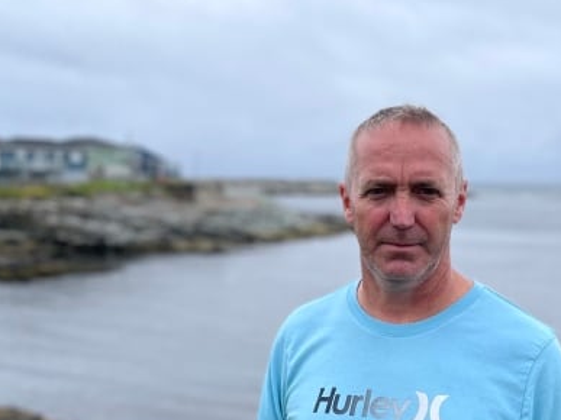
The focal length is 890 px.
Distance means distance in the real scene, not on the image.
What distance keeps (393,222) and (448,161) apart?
21 cm

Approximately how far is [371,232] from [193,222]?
250 ft

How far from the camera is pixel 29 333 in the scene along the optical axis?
1238 inches

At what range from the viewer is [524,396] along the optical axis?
6.42 ft

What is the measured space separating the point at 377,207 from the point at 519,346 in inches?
18.2

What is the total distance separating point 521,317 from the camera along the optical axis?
2.07 metres

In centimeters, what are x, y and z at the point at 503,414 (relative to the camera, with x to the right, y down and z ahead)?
(49, 45, 194)

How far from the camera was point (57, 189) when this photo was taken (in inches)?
3032

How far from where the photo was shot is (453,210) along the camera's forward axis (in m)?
2.15

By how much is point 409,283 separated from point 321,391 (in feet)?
1.10

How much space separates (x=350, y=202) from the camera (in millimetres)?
2259

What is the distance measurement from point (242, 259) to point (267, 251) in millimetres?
7594

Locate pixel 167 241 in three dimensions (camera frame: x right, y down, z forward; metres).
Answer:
(-8.78, 2.46, 69.75)

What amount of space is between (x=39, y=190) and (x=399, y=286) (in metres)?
74.8

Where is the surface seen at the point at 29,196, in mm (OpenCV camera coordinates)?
(-19057, -994, 68633)

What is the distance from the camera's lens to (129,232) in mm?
68223

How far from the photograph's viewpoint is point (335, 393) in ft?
6.83

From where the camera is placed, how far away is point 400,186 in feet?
6.96
